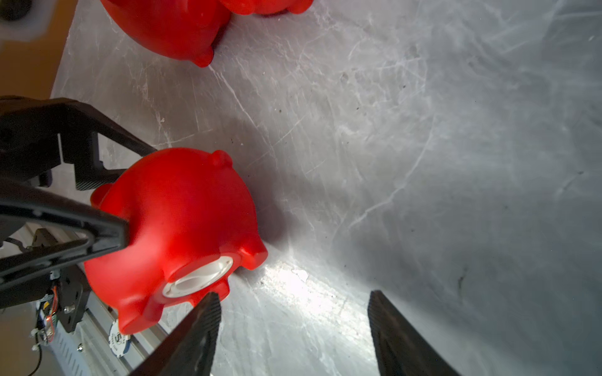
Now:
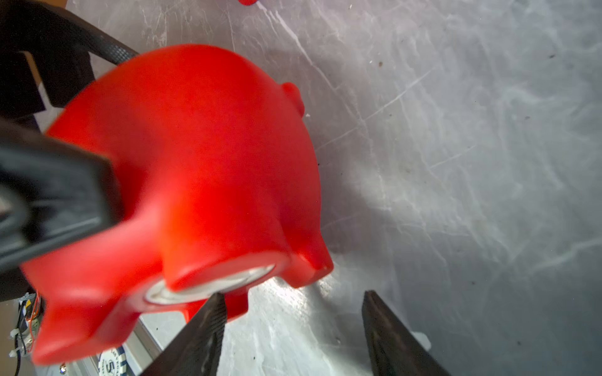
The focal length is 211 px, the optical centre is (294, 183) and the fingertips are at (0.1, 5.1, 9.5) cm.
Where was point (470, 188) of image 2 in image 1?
[323, 184]
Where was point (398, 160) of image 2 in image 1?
[290, 170]
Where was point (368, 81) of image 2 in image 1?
[274, 121]
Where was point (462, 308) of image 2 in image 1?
[321, 252]
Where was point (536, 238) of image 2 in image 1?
[351, 208]
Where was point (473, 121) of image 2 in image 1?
[324, 145]
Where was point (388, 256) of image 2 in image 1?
[286, 229]
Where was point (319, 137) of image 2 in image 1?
[248, 158]
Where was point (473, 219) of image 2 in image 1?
[325, 201]
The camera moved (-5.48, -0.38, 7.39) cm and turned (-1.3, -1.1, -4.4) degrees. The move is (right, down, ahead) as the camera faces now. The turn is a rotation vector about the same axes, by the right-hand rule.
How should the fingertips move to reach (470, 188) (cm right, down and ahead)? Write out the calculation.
In image 1: (323, 184)
Lens distortion: small
Corrected for the turn = (323, 184) rotated by (1.3, 1.1, 4.4) degrees = (327, 182)
Disparity in x = 327 - 470 = -143 px
Pixels from centre = 327 - 294 = 33 px
Depth = (focal length * move right - pixels from centre * move ahead) / disparity = (211 * (-5.48) - 33 * 7.39) / (-143) = (-1156.28 - 243.87) / (-143) = -1400.15 / (-143) = 9.8 cm
Right of the camera = (x - centre x) * depth / focal length = (470 - 294) * 9.8 / 211 = 8.2 cm
Down from the camera = (y - centre y) * depth / focal length = (188 - 183) * 9.8 / 211 = 0.2 cm
From the fingertips = (right, down, depth) - fingertips = (8.2, 0.2, 9.8) - (0.1, 5.1, 9.5) = (8.1, -4.9, 0.3) cm
Would the fingertips close on that exact spot? no
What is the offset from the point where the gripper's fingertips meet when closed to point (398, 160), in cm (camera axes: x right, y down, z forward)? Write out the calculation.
In image 1: (290, 170)
Lens distortion: small
Corrected for the turn = (290, 170) rotated by (1.3, 1.1, 4.4) degrees = (295, 165)
Disparity in x = 295 - 398 = -103 px
Pixels from centre = 295 - 294 = 1 px
Depth = (focal length * move right - pixels from centre * move ahead) / disparity = (211 * (-5.48) - 1 * 7.39) / (-103) = (-1156.28 - 7.39) / (-103) = -1163.67 / (-103) = 11.3 cm
Right of the camera = (x - centre x) * depth / focal length = (398 - 294) * 11.3 / 211 = 5.6 cm
Down from the camera = (y - centre y) * depth / focal length = (160 - 183) * 11.3 / 211 = -1.2 cm
From the fingertips = (right, down, depth) - fingertips = (5.6, -1.2, 11.3) - (0.1, 5.1, 9.5) = (5.5, -6.3, 1.8) cm
Would the fingertips close on that exact spot? no
